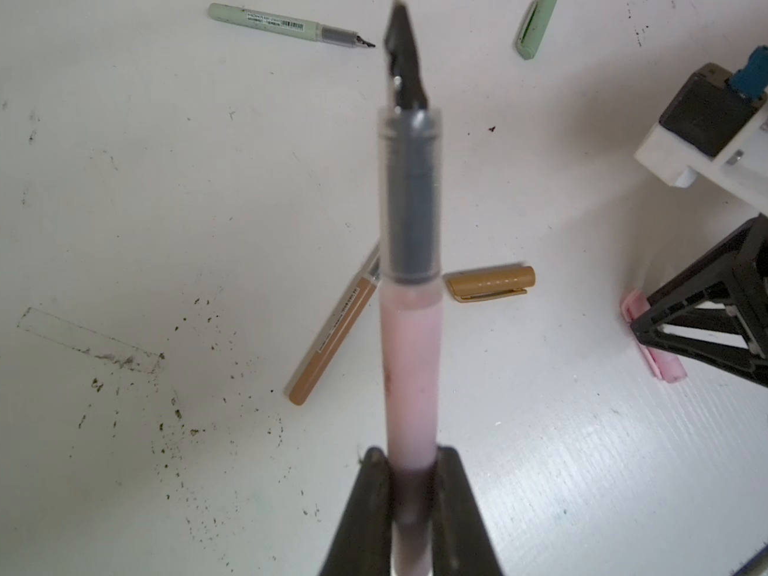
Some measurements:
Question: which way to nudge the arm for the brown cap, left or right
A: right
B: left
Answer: A

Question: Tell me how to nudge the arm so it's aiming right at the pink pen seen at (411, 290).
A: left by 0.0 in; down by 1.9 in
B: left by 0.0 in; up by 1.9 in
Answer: B

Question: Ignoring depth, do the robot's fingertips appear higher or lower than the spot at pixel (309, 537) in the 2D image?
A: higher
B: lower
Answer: A

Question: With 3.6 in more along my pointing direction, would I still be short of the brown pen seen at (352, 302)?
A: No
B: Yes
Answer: B

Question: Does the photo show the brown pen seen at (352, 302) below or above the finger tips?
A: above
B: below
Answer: A

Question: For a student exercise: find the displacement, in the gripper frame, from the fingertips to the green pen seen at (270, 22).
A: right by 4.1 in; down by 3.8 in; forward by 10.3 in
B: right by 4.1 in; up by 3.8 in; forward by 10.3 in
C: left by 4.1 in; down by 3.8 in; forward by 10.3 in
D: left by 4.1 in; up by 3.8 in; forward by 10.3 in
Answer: D

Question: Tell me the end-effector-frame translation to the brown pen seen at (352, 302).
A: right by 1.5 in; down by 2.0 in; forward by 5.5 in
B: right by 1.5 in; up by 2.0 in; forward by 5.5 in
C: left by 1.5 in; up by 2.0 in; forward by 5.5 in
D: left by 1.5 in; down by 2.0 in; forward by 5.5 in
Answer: D

